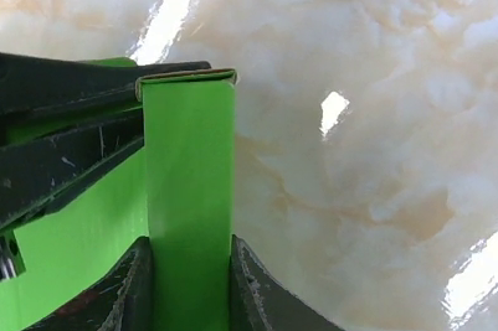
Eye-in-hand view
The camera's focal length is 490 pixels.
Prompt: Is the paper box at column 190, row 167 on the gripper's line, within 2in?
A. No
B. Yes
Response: B

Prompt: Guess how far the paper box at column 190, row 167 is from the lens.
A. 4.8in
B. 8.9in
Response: A

